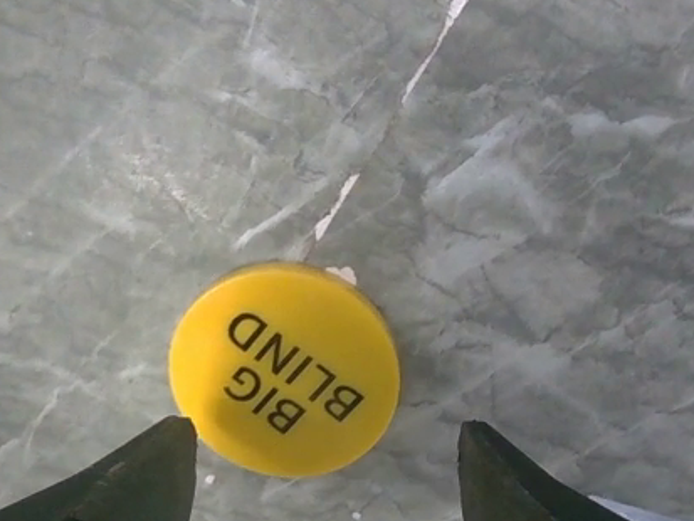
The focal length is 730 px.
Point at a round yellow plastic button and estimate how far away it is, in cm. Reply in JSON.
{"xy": [286, 378], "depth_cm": 15.7}
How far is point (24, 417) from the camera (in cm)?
17.4
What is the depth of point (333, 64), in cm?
13.5
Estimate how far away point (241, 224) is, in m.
0.149
